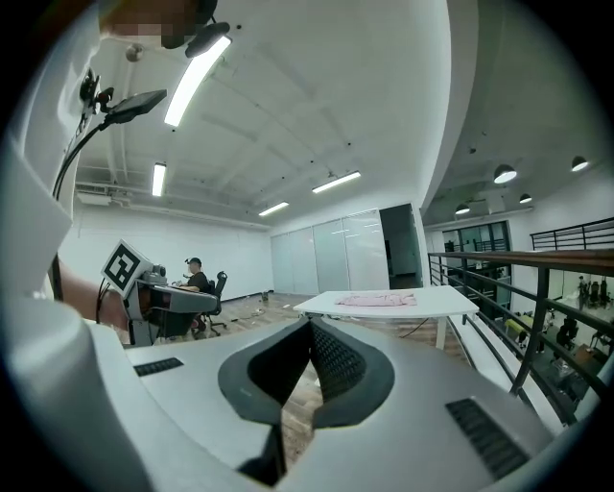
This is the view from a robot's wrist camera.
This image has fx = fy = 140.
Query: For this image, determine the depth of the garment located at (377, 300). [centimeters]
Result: 83.6 cm.
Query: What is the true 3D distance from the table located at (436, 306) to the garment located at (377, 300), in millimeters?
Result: 352 mm.
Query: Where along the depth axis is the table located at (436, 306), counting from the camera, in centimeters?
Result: 60.4 cm.
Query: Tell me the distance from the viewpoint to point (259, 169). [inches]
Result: 129.3 in.
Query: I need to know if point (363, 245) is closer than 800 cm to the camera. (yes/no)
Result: Yes.
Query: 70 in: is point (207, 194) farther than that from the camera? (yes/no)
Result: Yes.
